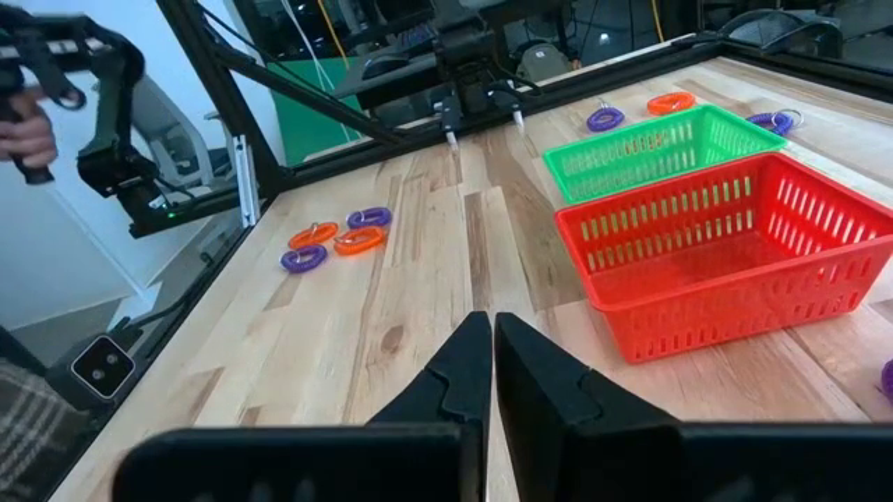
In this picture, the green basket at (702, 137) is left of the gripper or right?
To reach the green basket at (702, 137), the hand has to go right.
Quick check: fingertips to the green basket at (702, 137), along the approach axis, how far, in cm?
Moving straight along its axis, the tool tip reaches the level of the green basket at (702, 137) after 31 cm.
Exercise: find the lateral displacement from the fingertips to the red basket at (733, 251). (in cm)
The lateral move that lines the hand up with the red basket at (733, 251) is 19 cm right.
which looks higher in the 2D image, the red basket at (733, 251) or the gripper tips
In the 2D image, the red basket at (733, 251) appears higher than the gripper tips.
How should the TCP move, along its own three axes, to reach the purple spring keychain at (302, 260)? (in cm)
The hand-frame displacement from the fingertips to the purple spring keychain at (302, 260) is 18 cm left, 13 cm down and 38 cm forward.
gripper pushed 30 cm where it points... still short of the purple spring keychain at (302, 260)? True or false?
true
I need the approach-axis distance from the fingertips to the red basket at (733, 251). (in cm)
The along-axis distance from the fingertips to the red basket at (733, 251) works out to 20 cm.
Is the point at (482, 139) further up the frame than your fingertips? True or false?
True.
